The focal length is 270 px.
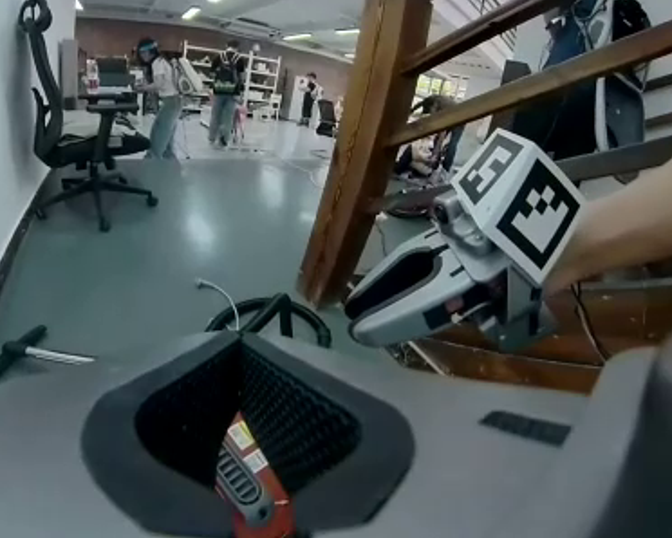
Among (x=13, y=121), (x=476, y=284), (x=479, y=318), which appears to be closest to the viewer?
(x=476, y=284)

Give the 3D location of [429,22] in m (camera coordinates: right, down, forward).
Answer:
(0.341, -0.693, 0.644)

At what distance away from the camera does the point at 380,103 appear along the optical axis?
2.368 ft

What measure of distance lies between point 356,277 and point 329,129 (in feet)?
13.26

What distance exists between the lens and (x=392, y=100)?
725mm

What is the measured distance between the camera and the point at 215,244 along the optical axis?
1279mm

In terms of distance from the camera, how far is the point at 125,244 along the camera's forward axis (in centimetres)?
101.3

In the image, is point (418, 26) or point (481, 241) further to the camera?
point (418, 26)

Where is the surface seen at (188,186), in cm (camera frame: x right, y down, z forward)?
(-103.7, -57.5, 169.6)

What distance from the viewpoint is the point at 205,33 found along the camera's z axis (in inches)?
147.49

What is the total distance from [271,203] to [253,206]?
6.64 inches

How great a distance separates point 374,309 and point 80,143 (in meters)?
1.34

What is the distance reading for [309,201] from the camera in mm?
2096

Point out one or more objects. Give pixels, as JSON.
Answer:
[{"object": "red lid", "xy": [252, 508]}]

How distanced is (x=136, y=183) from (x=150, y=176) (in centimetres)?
19.3

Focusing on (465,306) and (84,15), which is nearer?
(465,306)

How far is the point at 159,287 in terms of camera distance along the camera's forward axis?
3.032ft

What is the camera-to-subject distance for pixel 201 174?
195.8 centimetres
